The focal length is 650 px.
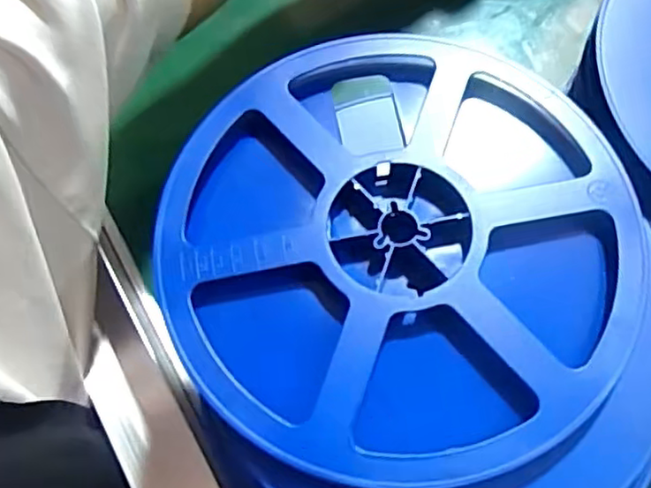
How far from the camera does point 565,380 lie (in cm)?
21.1

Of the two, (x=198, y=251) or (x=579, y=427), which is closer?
(x=579, y=427)

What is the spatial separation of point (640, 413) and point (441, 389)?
0.065 metres

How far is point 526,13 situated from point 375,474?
32.2 centimetres

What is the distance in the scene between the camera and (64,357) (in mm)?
290

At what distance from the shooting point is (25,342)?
272 millimetres

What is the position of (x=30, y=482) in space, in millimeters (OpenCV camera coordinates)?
(-117, 95, 266)

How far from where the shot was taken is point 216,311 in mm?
233

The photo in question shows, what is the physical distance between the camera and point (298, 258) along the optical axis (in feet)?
0.763

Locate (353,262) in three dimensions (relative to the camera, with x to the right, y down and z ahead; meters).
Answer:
(0.010, 0.007, 0.239)

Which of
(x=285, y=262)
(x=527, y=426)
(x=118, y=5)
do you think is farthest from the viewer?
(x=118, y=5)

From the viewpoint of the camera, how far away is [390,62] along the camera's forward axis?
0.267 meters

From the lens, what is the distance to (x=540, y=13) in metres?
0.408

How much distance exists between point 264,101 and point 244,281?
0.249 ft

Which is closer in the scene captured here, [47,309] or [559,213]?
[559,213]

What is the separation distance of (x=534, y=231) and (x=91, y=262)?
0.636ft

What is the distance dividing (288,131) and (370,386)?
0.103 metres

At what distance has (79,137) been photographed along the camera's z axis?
10.37 inches

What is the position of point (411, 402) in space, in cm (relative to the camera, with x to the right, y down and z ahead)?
(2.8, 5.3, 21.6)

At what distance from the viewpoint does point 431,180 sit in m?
0.244

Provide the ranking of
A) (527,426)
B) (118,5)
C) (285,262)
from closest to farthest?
1. (527,426)
2. (285,262)
3. (118,5)

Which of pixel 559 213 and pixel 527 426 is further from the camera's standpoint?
pixel 559 213
